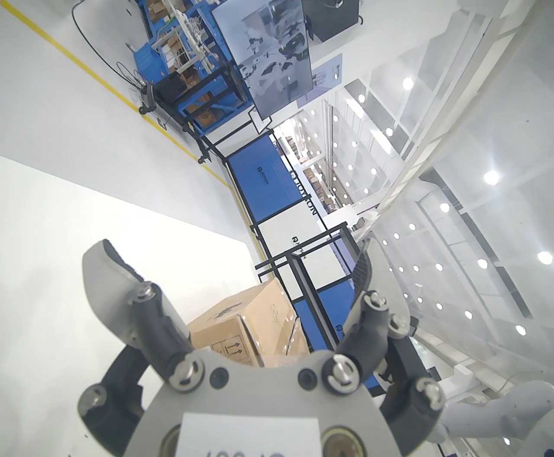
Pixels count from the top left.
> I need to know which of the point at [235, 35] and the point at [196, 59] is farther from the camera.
The point at [196, 59]
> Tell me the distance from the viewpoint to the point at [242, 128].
~3.37 m
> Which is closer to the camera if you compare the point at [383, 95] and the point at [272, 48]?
The point at [272, 48]
